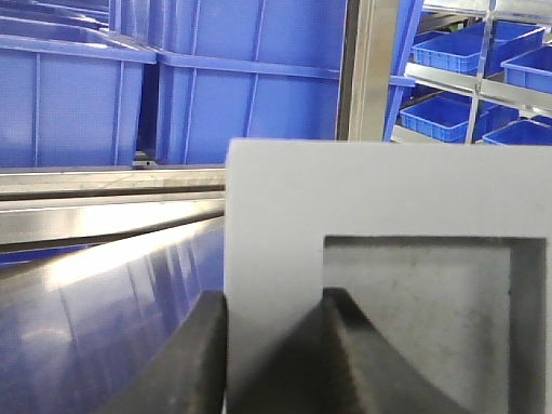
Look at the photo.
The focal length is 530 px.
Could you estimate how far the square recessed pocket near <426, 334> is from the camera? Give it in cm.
12.3 cm
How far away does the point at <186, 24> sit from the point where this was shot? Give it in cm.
71.5 cm
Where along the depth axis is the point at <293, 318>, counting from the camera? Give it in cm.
11.1 cm
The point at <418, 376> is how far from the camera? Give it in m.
0.086 m
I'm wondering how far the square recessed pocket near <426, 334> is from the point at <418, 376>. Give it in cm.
3.9 cm
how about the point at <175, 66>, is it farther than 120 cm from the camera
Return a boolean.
false
